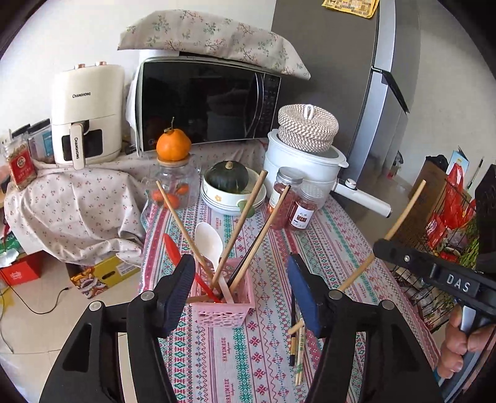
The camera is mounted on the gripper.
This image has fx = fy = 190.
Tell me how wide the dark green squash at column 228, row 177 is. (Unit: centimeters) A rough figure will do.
10 cm.
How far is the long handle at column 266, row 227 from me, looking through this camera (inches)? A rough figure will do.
10 in.
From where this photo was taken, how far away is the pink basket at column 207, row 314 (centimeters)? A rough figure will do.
22 cm.
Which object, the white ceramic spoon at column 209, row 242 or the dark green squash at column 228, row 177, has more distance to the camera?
The dark green squash.
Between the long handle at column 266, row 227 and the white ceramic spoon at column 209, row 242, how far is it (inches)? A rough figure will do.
3 in.
